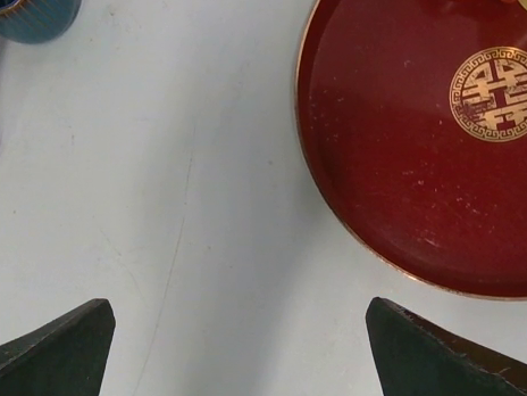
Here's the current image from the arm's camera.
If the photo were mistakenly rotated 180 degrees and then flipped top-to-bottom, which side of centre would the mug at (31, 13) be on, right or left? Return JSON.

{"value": "right"}

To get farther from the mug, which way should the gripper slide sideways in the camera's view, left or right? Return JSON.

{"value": "right"}

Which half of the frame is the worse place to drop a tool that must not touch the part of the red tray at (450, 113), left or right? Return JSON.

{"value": "right"}

